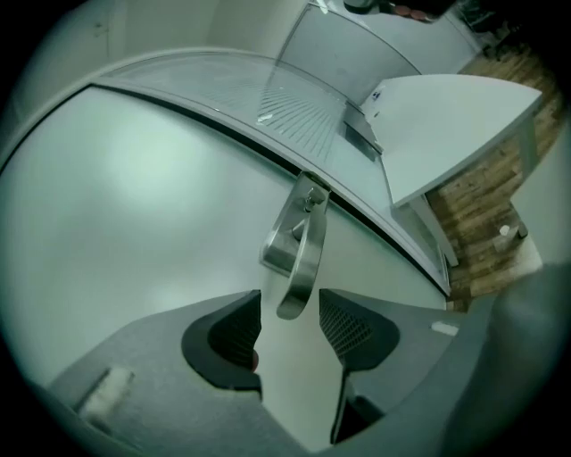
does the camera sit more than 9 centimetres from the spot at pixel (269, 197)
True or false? true
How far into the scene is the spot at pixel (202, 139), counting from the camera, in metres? Depth: 0.20 metres.
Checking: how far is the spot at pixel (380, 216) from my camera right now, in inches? 12 inches from the camera.
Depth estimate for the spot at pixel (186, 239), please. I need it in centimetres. About 13 centimetres.
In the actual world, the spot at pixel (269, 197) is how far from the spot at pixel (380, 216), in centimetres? 28 centimetres or so.
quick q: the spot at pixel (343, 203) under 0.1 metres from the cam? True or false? false
